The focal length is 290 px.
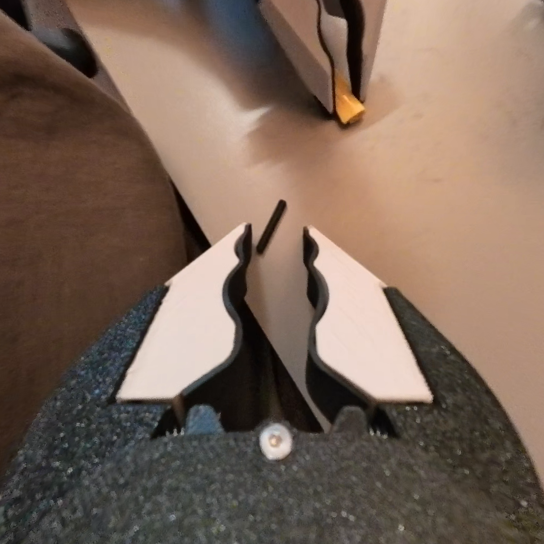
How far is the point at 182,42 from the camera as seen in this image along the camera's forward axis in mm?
191

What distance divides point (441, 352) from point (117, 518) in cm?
7.3

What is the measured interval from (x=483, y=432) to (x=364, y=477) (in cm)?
2.8

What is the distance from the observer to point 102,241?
0.097 metres

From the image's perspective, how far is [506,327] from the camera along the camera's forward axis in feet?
0.454

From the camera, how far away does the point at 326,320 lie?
82mm

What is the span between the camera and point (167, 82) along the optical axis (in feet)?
0.610

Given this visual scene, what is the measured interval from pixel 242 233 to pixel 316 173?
0.067 meters

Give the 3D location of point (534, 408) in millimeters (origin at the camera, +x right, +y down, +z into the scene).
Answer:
(119, 61, 131)

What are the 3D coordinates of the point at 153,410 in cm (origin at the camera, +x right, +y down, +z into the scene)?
(-2.4, 2.8, 6.3)

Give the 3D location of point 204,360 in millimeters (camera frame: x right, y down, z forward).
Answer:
(-16, 21, 73)

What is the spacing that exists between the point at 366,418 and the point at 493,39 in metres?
0.235

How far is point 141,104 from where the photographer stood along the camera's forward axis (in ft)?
0.605

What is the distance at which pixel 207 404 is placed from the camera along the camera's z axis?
69 mm

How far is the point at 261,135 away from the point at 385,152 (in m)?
0.074

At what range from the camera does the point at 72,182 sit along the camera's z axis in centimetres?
9.5

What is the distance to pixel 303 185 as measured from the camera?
163 mm

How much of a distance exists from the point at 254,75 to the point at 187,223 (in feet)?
0.345
